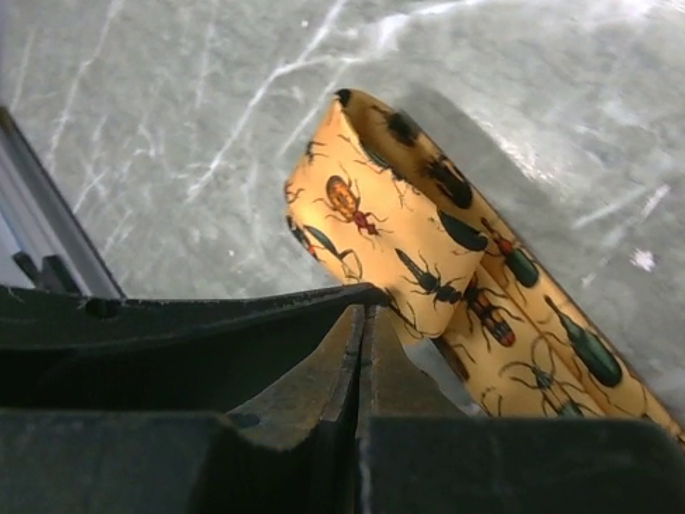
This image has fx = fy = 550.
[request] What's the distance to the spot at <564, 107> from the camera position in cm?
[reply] Approx. 16 centimetres.
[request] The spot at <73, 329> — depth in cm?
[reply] Approx. 14 centimetres.
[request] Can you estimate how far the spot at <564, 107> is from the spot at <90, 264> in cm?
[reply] Approx. 39 centimetres.
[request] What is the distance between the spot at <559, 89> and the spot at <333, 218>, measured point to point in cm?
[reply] Approx. 8 centimetres.
